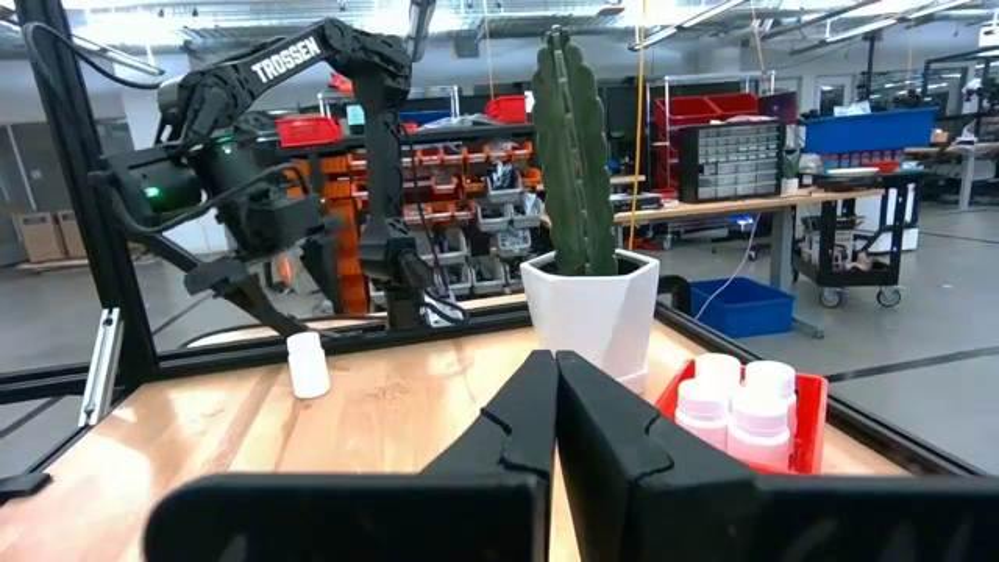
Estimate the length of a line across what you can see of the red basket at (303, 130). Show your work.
Physical size: about 29.6 cm
Opposite edges: (278, 133), (338, 127)
Apparent size = sqrt((338 - 278)^2 + (133 - 127)^2) = 60 px
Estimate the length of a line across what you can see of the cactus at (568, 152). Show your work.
Physical size: about 6.6 cm
Opposite edges: (539, 155), (605, 149)
Apparent size = sqrt((605 - 539)^2 + (155 - 149)^2) = 66 px
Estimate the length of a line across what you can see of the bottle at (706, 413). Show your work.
Physical size: about 3.9 cm
Opposite edges: (677, 409), (728, 417)
Apparent size = sqrt((728 - 677)^2 + (417 - 409)^2) = 52 px
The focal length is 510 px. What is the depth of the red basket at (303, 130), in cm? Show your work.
Depth = focal length * physical size / apparent size = 510 * 29.6 / 60 = 251.6 cm
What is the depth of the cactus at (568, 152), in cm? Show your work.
Depth = focal length * physical size / apparent size = 510 * 6.6 / 66 = 51.0 cm
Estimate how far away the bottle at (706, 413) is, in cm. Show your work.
Depth = focal length * physical size / apparent size = 510 * 3.9 / 52 = 38.2 cm
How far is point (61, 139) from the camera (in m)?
0.592
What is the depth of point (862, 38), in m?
4.746
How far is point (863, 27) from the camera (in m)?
4.618
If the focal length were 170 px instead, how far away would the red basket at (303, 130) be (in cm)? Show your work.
Depth = focal length * physical size / apparent size = 170 * 29.6 / 60 = 83.9 cm
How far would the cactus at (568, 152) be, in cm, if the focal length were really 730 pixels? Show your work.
Depth = focal length * physical size / apparent size = 730 * 6.6 / 66 = 73.0 cm
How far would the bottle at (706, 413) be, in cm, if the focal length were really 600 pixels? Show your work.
Depth = focal length * physical size / apparent size = 600 * 3.9 / 52 = 45.0 cm
